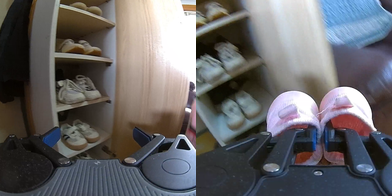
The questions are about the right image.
Q1. For pixel (386, 26) and pixel (211, 141), whose distance to the camera is larger?
A1. Pixel (211, 141).

Q2. Which is at a greater distance from the camera, pixel (363, 150) or pixel (351, 75)?
A2. Pixel (351, 75).

Q3. Depth check: is pixel (328, 68) in front of pixel (353, 190) from the camera's point of view? Yes or no?
A3. No.

